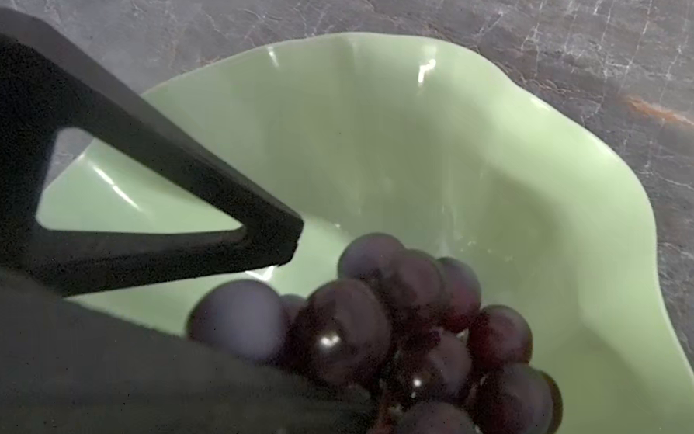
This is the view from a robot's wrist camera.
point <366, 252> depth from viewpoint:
132 mm
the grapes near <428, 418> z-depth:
105 mm
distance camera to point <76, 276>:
163 mm
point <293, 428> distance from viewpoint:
102 mm
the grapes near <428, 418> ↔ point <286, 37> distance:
241 mm
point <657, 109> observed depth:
202 mm
